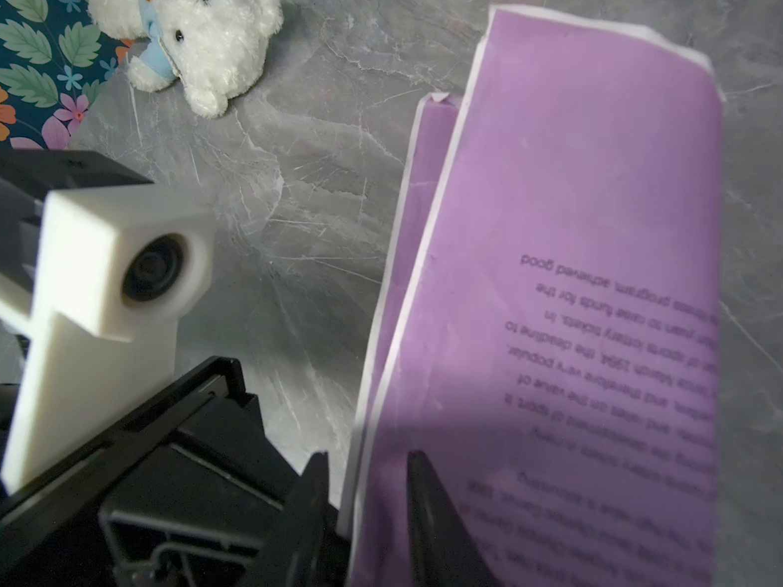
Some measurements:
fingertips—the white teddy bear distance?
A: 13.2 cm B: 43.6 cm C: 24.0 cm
B: 43.6 cm
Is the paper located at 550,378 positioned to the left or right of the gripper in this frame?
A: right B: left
A: right
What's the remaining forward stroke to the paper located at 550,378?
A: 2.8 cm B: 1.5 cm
B: 1.5 cm
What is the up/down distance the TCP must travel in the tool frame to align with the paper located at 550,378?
1.9 cm up
